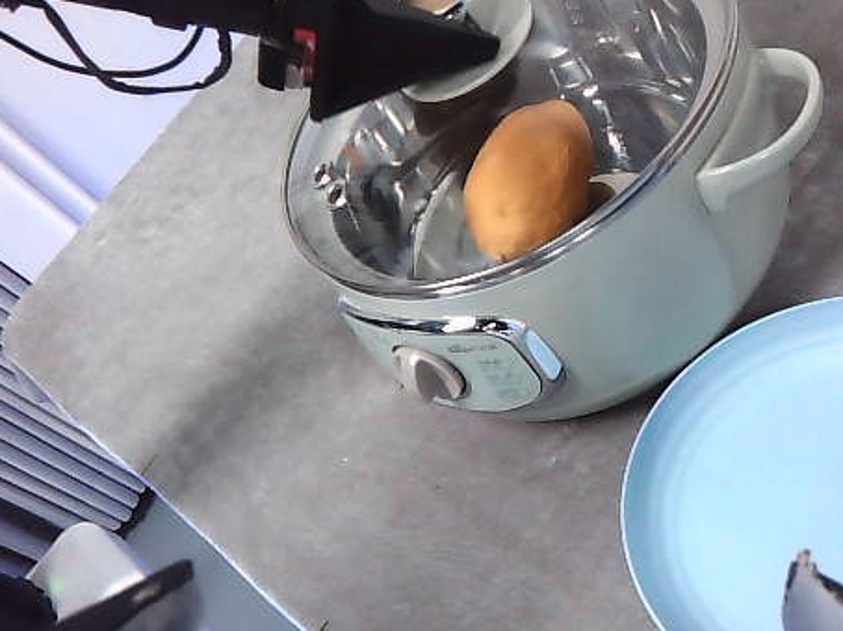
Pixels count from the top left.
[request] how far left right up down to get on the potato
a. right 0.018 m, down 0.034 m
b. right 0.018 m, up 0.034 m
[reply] b
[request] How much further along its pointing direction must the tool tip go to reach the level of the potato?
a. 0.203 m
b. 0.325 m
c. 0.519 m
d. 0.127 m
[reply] b
